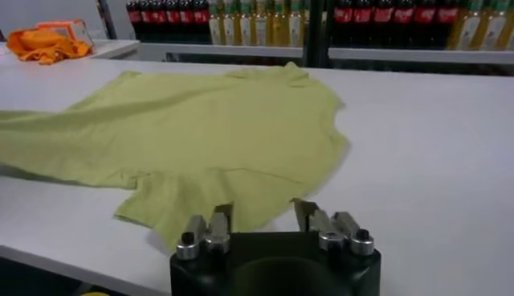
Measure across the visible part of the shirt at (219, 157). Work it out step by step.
Physical span ≈ 45.0 cm
Edge pixels: (15, 167), (346, 152)
Apparent span = √((346 - 15)² + (167 - 152)²) = 331 px
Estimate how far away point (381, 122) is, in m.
0.433
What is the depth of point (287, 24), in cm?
111.6
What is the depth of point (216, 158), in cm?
36.2
